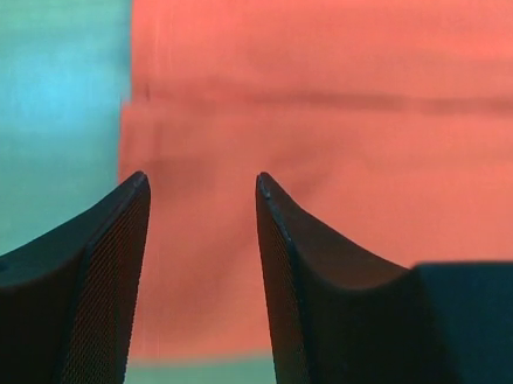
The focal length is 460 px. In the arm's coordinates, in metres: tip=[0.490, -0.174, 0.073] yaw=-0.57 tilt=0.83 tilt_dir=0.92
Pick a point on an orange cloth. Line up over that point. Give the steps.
Orange cloth: pixel (373, 43)
Spot straight below the gripper: (194, 163)
Offset right in the picture ~ 0.077 m
Offset up in the picture ~ 0.053 m
Picture right, in the arm's axes = (cos(yaw), sin(yaw)) = (cos(-0.57), sin(-0.57)) = (0.842, -0.540)
Picture up, in the arm's axes = (-sin(yaw), cos(yaw)) = (0.540, 0.842)
Move = offset right * picture right + offset up * picture up = 0.077 * (0.842, -0.540) + 0.053 * (0.540, 0.842) = (0.093, 0.003) m
Goal = tip + move = (0.490, -0.174) + (0.093, 0.003) = (0.583, -0.171) m
Distance to move = sqrt(0.093**2 + 0.003**2) = 0.093 m
Already lined up (within 0.02 m)? 0.093 >= 0.02, so no
